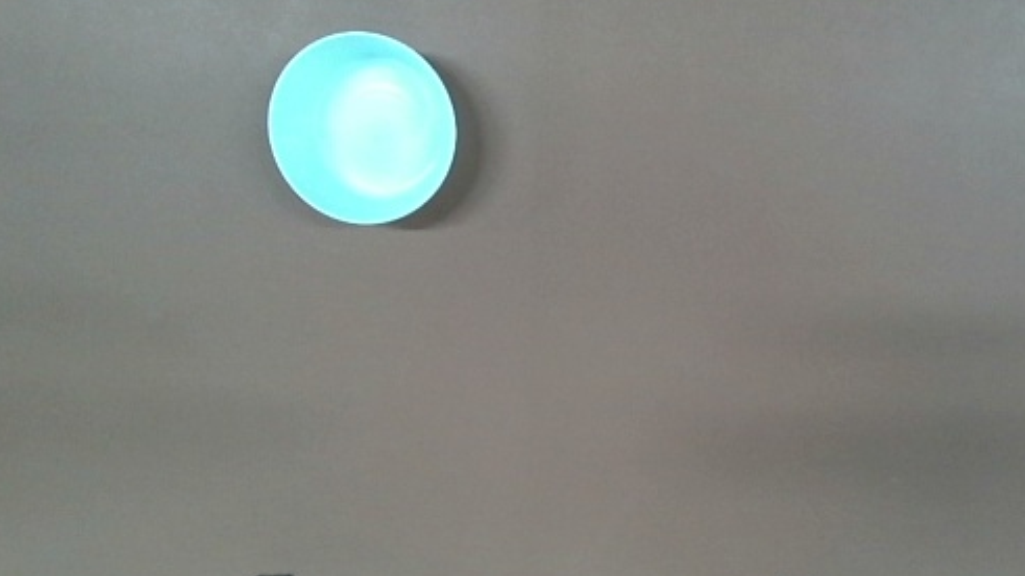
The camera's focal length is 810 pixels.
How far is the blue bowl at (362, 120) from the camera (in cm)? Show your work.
Real size ≈ 12.0 cm
Edge pixels: (293, 58), (431, 196)
Size in the image = √((431 - 293)² + (196 - 58)²) = 195 px
Depth = focal length · real size / size in the image = 810 · 12.0 / 195 = 49.8 cm
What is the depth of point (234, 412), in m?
0.59
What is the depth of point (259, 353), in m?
0.58
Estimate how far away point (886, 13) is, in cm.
53.0
